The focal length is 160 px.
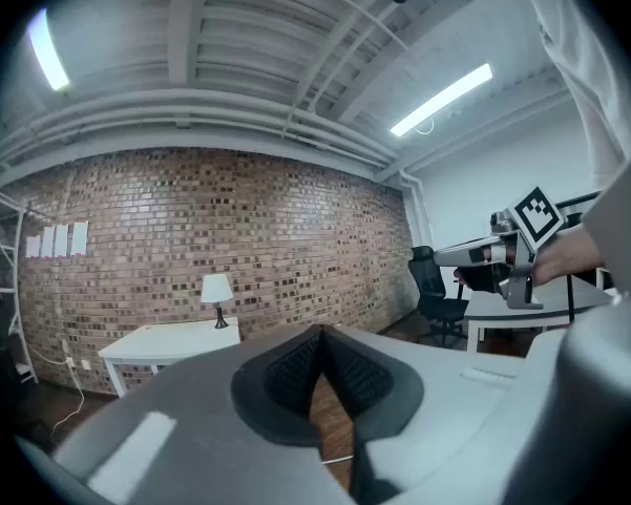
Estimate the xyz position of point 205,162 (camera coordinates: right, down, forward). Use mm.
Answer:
(-1092, -880, 1247)

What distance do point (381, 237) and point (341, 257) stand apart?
87.0 centimetres

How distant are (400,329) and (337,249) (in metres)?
1.57

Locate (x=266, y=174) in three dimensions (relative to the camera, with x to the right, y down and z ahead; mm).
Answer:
(-531, -828, 1547)

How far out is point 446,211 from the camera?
2031 millimetres

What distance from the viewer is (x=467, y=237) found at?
1.80 m

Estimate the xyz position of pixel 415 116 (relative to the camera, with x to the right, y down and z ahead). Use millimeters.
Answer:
(968, -1331, 1077)

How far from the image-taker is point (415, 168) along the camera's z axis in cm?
207.6

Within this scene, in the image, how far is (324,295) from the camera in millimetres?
1684

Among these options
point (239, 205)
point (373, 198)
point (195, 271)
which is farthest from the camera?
point (373, 198)

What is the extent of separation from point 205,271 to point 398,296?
257.3 centimetres

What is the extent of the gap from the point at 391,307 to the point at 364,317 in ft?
1.91

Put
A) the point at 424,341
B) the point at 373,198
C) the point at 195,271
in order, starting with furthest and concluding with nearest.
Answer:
the point at 373,198 → the point at 424,341 → the point at 195,271

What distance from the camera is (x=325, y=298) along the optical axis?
5.530ft

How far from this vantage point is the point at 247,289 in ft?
4.33

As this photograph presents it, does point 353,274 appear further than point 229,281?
Yes

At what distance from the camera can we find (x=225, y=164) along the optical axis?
1343mm

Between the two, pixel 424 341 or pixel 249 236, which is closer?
pixel 249 236

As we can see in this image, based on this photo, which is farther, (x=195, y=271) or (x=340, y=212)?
(x=340, y=212)

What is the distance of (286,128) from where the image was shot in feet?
4.51

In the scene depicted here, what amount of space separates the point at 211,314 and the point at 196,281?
0.966 feet

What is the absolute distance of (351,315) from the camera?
1.81m

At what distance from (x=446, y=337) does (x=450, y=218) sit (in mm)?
1747
